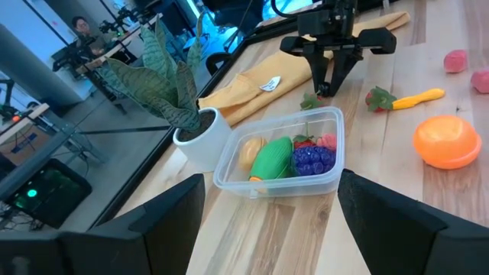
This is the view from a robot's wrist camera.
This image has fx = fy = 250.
[request] If the gripper must avoid moving toward the pink ball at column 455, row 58, should it shift left or right in the camera image?
1: left 2: right
[reply] 1: left
[request] Between the pink ball and the image centre, which has the smaller pixel x-coordinate, the centre or the object?
1: the object 2: the centre
[reply] 2: the centre
